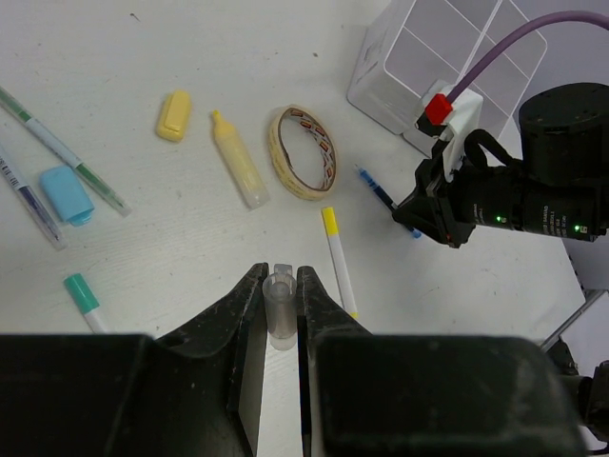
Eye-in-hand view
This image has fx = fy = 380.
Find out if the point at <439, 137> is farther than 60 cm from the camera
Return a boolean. False
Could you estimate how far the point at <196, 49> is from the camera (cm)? Approx. 37.8 cm.
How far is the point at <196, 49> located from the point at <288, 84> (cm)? Approx. 10.6 cm.
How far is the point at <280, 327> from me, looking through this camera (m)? Approx. 0.132 m.
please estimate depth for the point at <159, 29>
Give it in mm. Approx. 363 mm.
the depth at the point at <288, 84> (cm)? Approx. 42.7 cm.
